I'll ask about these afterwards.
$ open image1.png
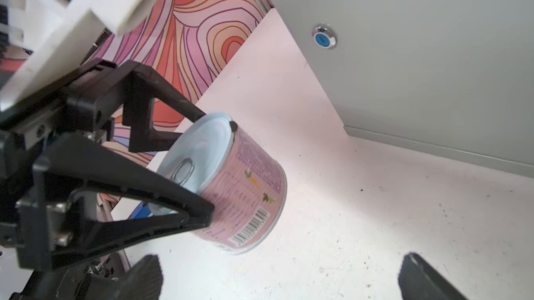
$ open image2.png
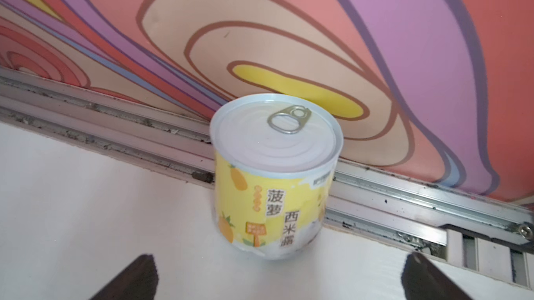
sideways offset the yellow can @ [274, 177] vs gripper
1mm left
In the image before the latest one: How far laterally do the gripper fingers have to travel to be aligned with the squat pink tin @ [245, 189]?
20mm left
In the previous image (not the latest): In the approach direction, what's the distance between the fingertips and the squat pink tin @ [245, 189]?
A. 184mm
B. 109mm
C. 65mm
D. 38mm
C. 65mm
